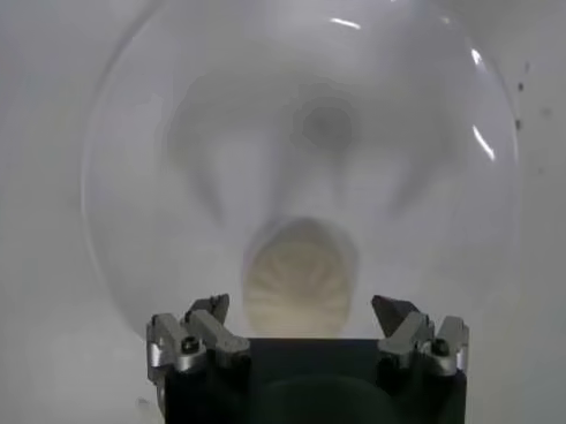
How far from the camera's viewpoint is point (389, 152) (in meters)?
0.29

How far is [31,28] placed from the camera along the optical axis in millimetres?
255

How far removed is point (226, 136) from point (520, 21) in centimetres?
25.4

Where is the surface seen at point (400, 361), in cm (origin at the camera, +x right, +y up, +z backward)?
(4.5, -5.7, -14.3)

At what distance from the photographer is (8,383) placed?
0.27 meters

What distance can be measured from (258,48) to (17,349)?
278 mm

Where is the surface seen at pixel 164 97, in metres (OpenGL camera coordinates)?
(-0.080, 0.078, -0.256)

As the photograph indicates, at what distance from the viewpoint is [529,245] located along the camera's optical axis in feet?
1.06

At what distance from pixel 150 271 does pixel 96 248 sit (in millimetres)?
40

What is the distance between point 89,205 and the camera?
0.25 m

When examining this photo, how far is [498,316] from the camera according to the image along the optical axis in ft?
1.07

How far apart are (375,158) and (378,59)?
7.3cm

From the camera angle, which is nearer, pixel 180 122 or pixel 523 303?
pixel 180 122

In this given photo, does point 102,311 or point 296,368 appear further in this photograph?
point 102,311

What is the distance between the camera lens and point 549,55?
0.31m

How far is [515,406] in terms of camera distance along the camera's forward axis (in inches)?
13.26

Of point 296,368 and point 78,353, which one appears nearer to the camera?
point 296,368

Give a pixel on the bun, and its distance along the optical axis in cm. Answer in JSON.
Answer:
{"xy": [301, 277], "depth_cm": 29.3}
